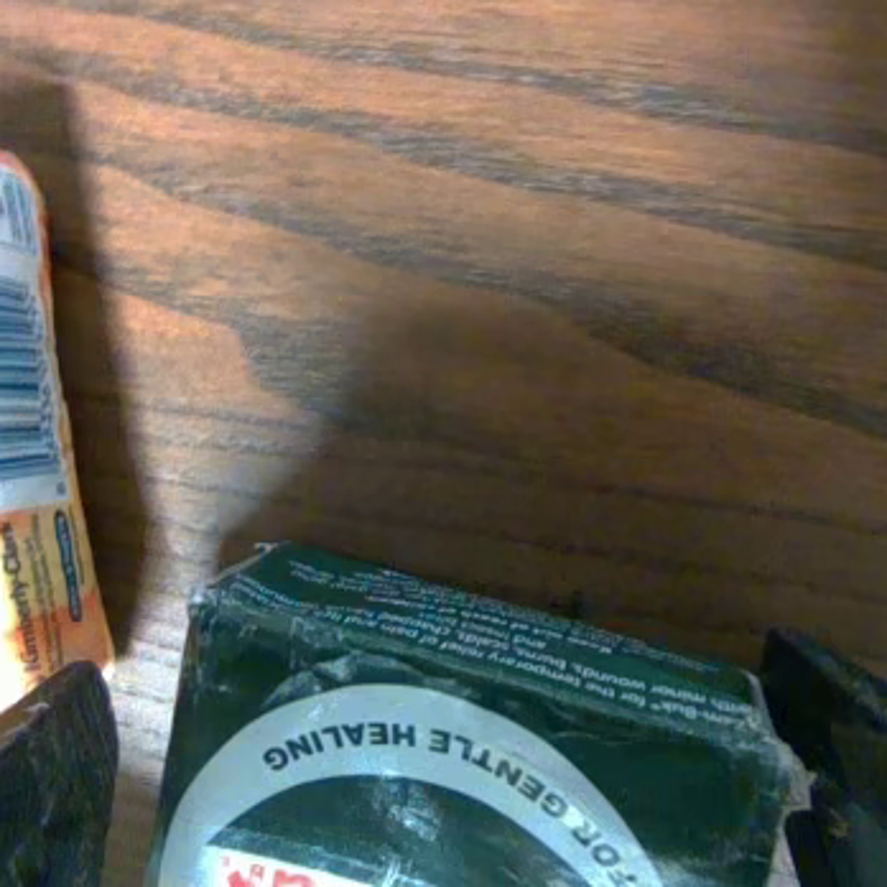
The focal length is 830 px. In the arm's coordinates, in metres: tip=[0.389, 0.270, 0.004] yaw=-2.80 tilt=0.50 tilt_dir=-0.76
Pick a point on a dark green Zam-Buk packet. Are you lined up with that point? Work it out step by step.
Dark green Zam-Buk packet: pixel (437, 737)
Spot straight below the gripper: (414, 728)
Error right in the image ≈ 0.007 m
Error up in the image ≈ 0.005 m
Image right, in the arm's axes = (cos(yaw), sin(yaw)) = (cos(-2.80), sin(-2.80)) = (-0.942, -0.335)
Image up, in the arm's axes = (-sin(yaw), cos(yaw)) = (0.335, -0.942)
Move = error right * image right + error up * image up = 0.007 * (-0.942, -0.335) + 0.005 * (0.335, -0.942) = (-0.005, -0.007) m
New position = tip + move = (0.389, 0.270) + (-0.005, -0.007) = (0.384, 0.263) m
Distance to move = sqrt((-0.005)^2 + (-0.007)^2) = 0.009 m
Lined up (within 0.02 m)? 0.009 < 0.02, so yes
